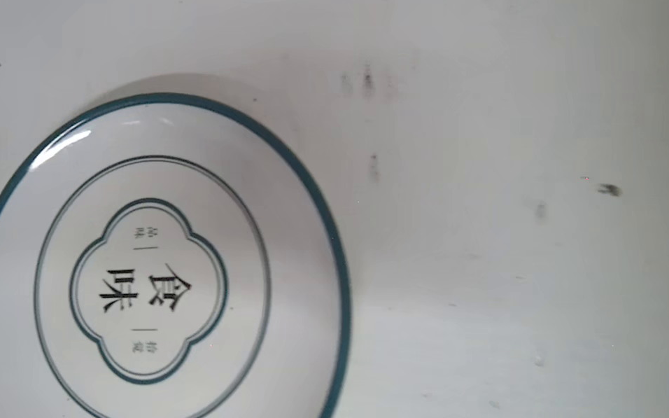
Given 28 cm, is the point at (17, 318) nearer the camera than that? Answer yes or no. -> Yes
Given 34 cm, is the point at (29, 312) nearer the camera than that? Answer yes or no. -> Yes
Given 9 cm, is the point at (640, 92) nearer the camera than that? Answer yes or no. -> No
